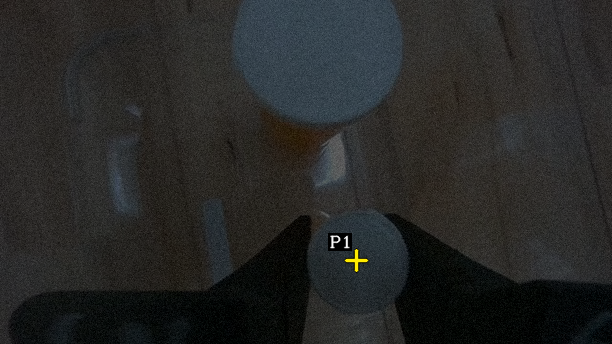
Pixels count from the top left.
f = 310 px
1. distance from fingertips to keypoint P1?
around 2.7cm
